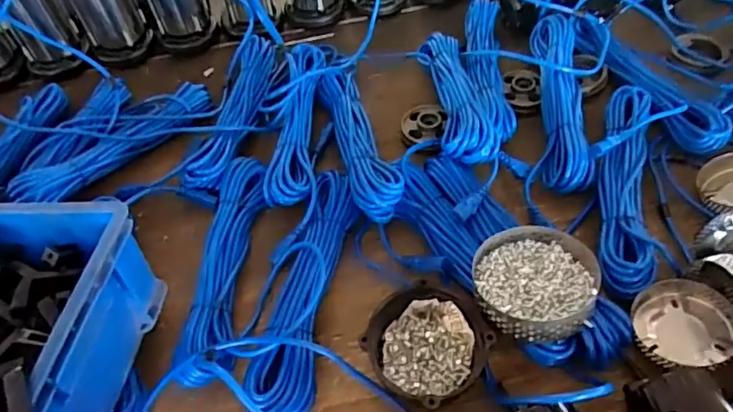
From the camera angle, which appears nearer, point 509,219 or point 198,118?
point 509,219

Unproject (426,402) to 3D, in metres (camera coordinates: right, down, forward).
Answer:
(0.060, 0.198, 0.558)

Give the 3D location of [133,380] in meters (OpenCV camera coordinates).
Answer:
(-0.264, 0.198, 0.629)

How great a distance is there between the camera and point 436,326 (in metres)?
0.660

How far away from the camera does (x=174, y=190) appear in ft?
2.732

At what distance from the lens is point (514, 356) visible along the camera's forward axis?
652 millimetres

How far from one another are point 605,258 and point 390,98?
452mm

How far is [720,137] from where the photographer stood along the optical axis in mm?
797

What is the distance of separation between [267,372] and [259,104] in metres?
0.480

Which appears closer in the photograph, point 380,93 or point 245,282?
point 245,282

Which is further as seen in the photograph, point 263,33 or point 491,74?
point 263,33

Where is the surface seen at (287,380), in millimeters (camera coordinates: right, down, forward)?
(-89, 196, 622)

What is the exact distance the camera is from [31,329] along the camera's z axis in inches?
21.11

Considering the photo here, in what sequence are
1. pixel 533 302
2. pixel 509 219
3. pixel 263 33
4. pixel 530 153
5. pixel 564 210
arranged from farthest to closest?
pixel 263 33, pixel 530 153, pixel 564 210, pixel 509 219, pixel 533 302

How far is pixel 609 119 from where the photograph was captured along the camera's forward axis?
85.1cm

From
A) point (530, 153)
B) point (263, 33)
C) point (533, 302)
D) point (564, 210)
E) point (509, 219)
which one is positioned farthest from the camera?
point (263, 33)

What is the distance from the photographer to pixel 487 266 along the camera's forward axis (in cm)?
65.9

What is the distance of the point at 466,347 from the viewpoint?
2.101 feet

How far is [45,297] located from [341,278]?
1.121 ft

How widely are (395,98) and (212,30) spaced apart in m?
0.429

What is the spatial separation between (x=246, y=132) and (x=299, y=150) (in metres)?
0.131

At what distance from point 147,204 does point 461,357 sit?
0.513 metres

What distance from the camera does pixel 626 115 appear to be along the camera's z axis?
0.828 m
